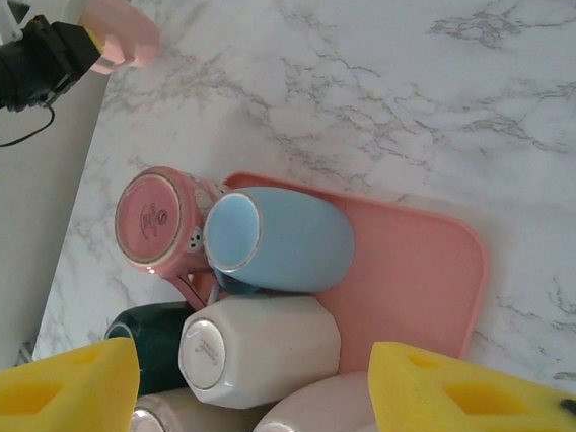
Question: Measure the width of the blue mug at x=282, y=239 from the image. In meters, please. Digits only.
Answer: 0.075

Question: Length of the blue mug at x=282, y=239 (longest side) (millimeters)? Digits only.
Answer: 121

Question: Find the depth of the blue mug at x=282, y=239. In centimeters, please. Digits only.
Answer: 27.0

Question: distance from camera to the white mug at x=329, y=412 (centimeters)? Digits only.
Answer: 23.0

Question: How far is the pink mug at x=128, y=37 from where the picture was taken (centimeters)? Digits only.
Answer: 51.8

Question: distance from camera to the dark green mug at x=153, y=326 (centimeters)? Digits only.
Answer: 32.5

